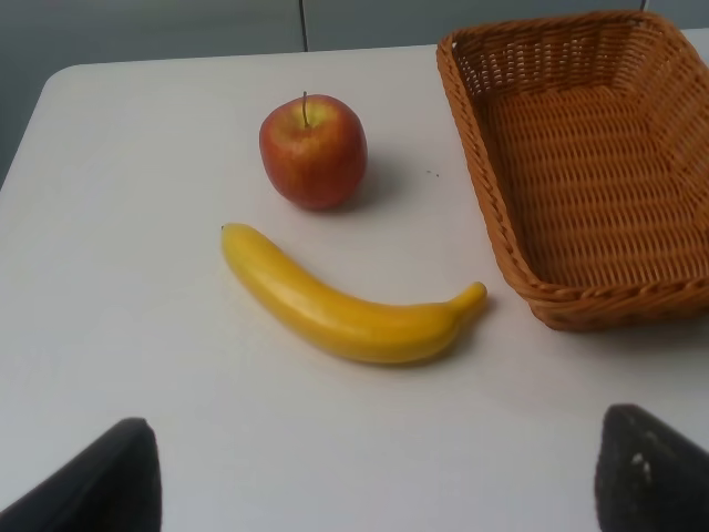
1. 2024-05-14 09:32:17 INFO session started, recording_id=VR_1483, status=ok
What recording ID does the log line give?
The recording ID is VR_1483.
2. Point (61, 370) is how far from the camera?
16.9 in.
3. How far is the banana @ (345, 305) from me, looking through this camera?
16.7 in.
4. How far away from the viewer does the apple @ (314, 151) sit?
18.4 in.
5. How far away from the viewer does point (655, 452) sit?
4.0 in.
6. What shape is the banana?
The banana is long and gently curved.
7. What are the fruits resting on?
They are resting on a plain white tabletop.
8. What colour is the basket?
Reddish brown
